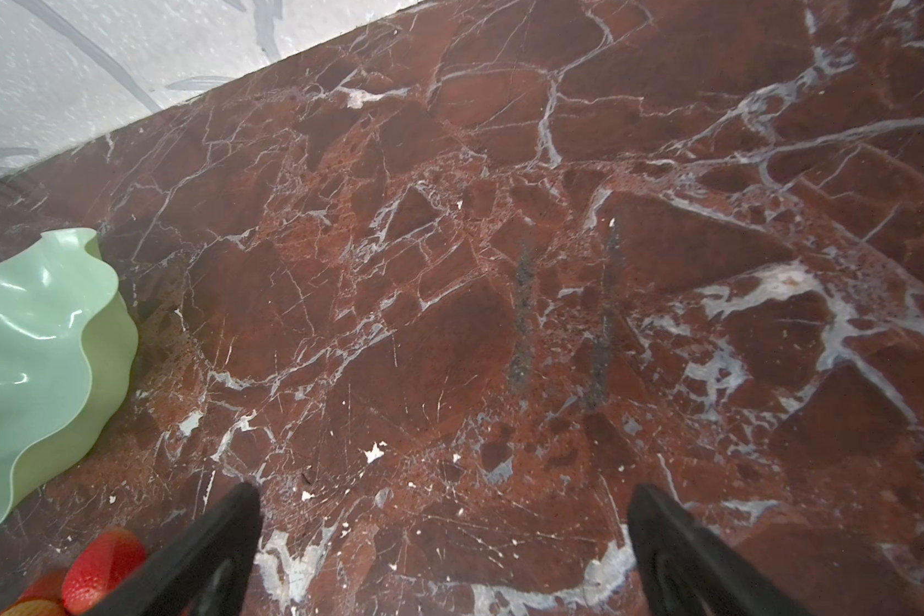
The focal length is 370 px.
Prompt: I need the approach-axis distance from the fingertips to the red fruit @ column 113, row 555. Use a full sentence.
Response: Along where the gripper points, the separation between its tips and the red fruit @ column 113, row 555 is 6.2 centimeters.

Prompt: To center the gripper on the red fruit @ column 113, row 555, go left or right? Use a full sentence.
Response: For alignment with the red fruit @ column 113, row 555, the direction of travel is left.

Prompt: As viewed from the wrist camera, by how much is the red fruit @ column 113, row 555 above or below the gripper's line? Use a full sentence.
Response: In the tool frame, the red fruit @ column 113, row 555's up/down displacement from the approach line is 12.8 centimeters down.

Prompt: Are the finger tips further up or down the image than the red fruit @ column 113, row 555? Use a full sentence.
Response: In the image, the finger tips appear further up.

